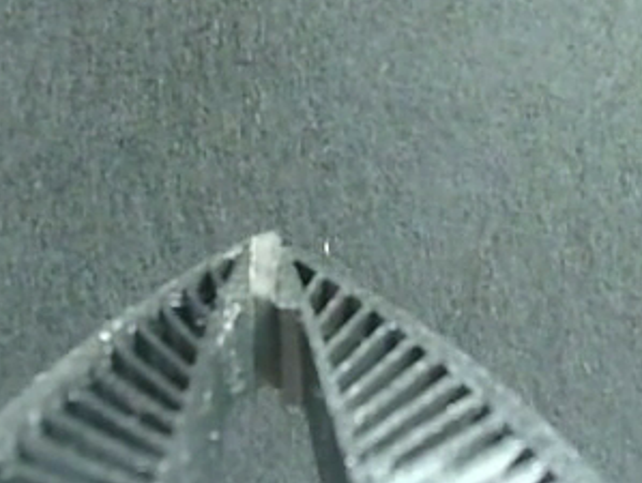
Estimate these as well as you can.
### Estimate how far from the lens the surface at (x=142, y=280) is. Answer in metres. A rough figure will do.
Approximately 0.17 metres.

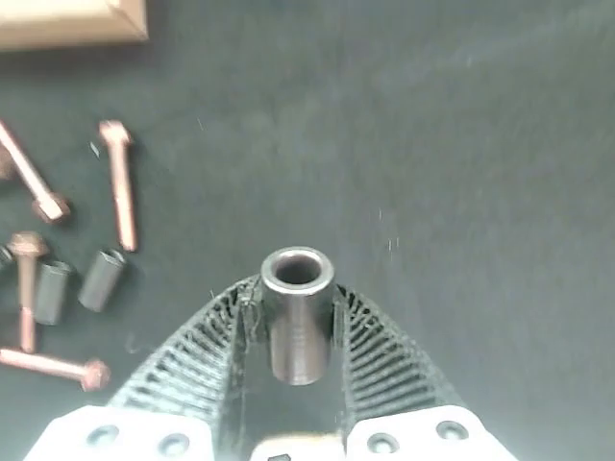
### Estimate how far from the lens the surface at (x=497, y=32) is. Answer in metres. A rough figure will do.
Approximately 0.27 metres.

